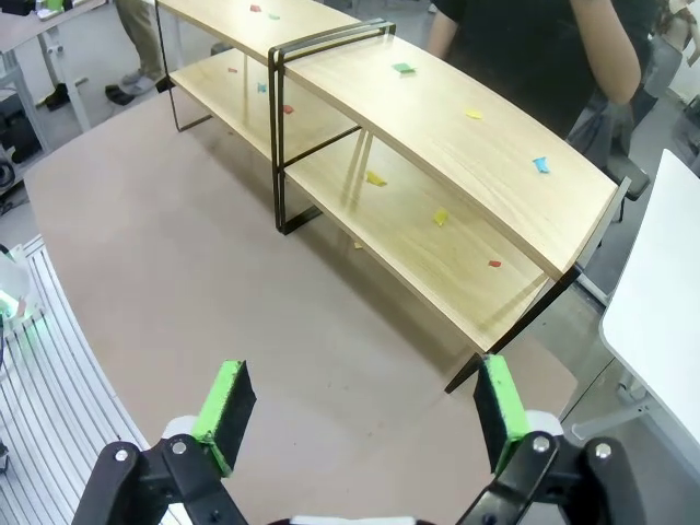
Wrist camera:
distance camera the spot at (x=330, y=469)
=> 50.8 centimeters.
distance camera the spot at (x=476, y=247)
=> 54.3 centimeters.
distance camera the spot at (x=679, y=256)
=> 82.6 centimeters.
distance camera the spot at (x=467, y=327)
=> 47.3 centimeters.
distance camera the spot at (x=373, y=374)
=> 59.3 centimeters.
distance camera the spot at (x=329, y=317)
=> 63.6 centimeters.
